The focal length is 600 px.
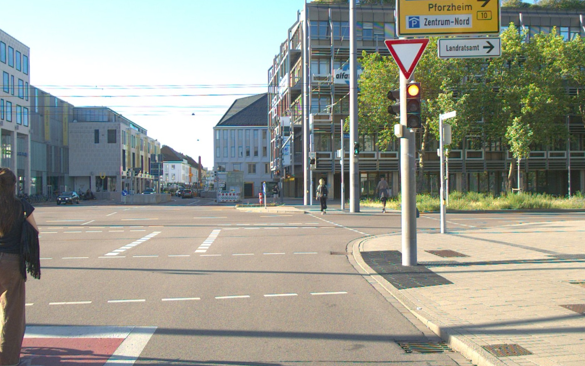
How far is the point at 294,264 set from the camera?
37.5 ft

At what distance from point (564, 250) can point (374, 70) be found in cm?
4509

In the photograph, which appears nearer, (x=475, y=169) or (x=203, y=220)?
(x=203, y=220)

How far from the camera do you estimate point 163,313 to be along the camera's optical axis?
7.10 meters

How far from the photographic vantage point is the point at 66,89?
33051mm

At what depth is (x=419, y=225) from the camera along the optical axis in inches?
866

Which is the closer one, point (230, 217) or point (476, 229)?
point (476, 229)

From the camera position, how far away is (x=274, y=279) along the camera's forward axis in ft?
31.3

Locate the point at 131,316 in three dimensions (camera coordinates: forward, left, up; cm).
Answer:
(682, 184, -145)

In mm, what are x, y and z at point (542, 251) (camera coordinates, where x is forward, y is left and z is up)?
(12866, -5329, -1397)

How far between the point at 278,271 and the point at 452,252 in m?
4.67

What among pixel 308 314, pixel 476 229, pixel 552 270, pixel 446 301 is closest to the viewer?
pixel 308 314

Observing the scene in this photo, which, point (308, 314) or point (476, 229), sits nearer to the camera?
point (308, 314)

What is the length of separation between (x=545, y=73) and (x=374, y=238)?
47.6 metres

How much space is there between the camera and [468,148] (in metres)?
68.2

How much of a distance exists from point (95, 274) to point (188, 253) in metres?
3.31

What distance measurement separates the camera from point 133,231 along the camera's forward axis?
63.3 ft

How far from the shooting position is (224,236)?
58.1 ft

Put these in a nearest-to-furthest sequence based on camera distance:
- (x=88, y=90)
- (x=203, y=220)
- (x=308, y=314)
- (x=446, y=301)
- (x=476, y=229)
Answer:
(x=308, y=314) → (x=446, y=301) → (x=476, y=229) → (x=203, y=220) → (x=88, y=90)

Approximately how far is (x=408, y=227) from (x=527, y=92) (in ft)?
131

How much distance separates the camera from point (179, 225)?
72.4 feet

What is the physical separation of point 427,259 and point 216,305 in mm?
5795

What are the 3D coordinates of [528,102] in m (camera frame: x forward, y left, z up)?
(54.66, -21.32, 6.89)
